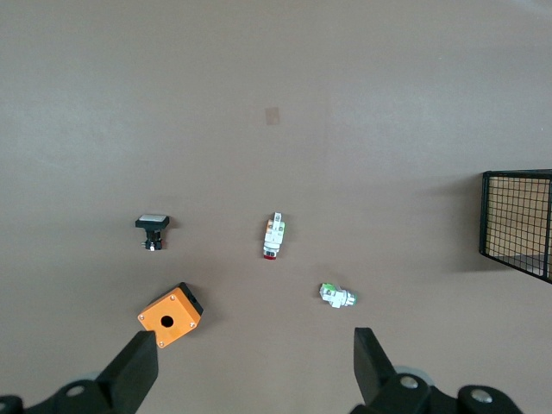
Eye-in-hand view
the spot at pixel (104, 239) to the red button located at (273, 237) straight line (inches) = 12.3
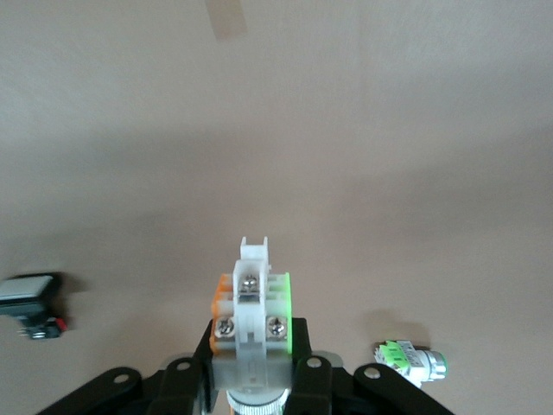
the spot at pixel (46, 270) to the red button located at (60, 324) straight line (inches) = 2.1
